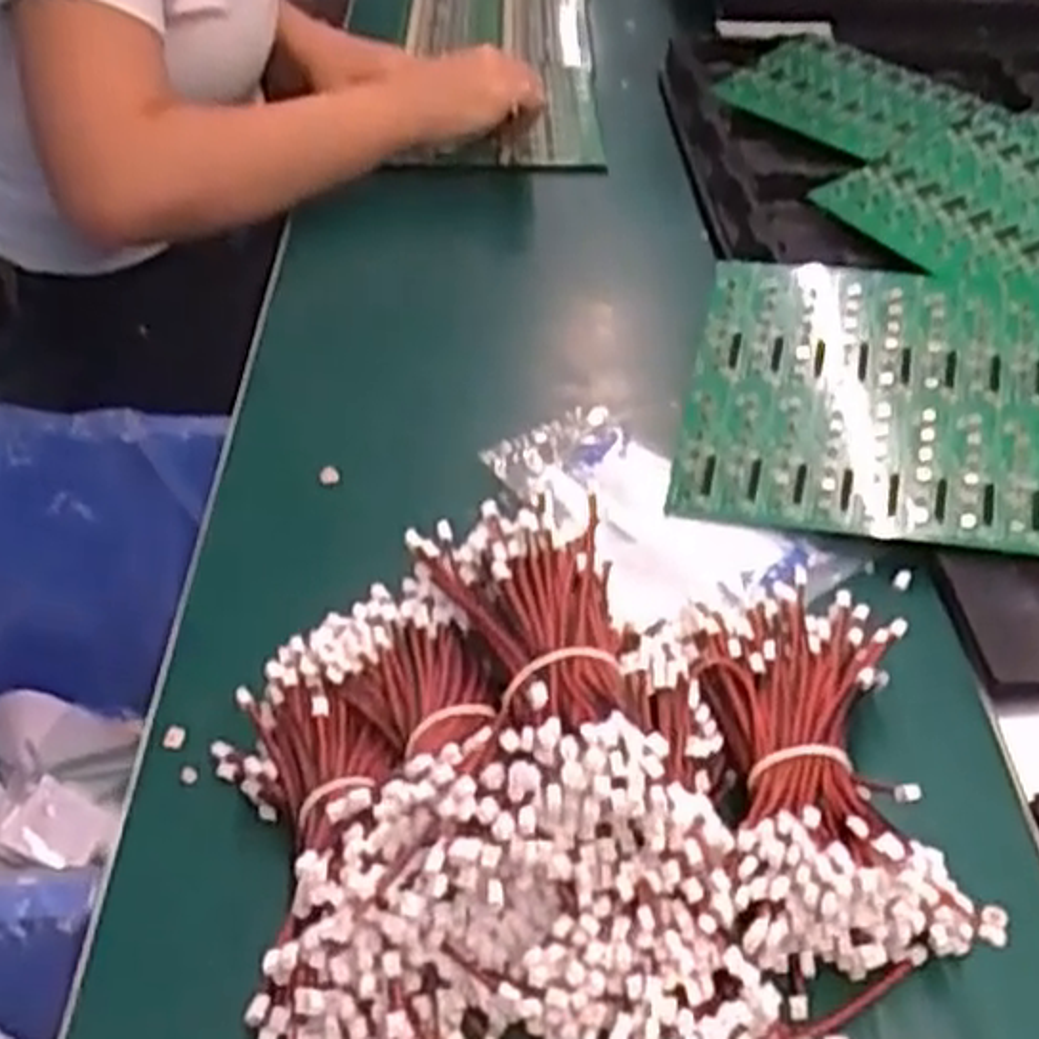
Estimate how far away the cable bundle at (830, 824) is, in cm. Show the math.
Opposite edges: (762, 595), (895, 982)
Actual size ≈ 15.7 cm
Apparent size = sqrt((895 - 762)^2 + (982 - 595)^2) = 409 px
Focal length ≈ 1280 px
Distance = focal length * actual size / apparent size = 1280 * 15.7 / 409 = 49.1 cm
